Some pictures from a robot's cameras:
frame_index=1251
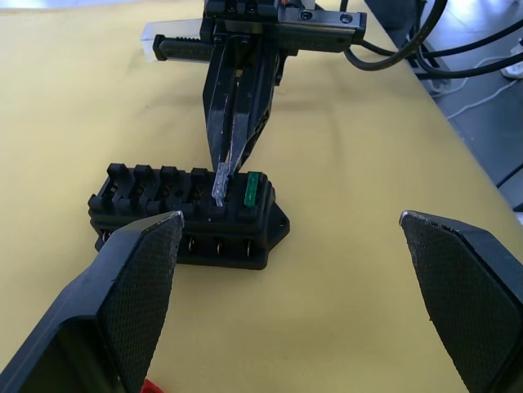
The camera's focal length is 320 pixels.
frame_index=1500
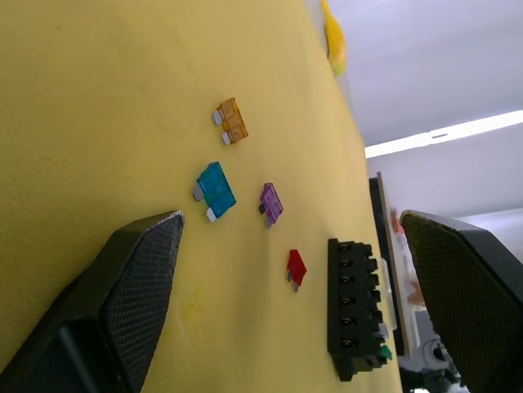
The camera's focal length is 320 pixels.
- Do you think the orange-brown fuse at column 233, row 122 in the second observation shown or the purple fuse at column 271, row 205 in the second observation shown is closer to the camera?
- the orange-brown fuse
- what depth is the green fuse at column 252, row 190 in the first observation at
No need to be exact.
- The camera is 16 cm from the green fuse at column 252, row 190 in the first observation.
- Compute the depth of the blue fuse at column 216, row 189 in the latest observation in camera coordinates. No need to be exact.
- Close to 12 cm.
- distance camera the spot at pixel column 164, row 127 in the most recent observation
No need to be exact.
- About 11 cm from the camera.
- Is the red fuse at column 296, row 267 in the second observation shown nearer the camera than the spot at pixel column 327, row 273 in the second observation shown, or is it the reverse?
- The red fuse at column 296, row 267 in the second observation shown, I think.
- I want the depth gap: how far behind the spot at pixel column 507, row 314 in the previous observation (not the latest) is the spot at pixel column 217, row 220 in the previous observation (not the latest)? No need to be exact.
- I'd say 10 cm.
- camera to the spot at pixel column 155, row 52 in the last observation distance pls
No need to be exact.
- That's 11 cm.
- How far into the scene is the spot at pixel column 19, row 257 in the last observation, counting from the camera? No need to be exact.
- Estimated at 6 cm.
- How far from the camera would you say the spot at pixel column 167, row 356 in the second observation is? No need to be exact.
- Around 9 cm.
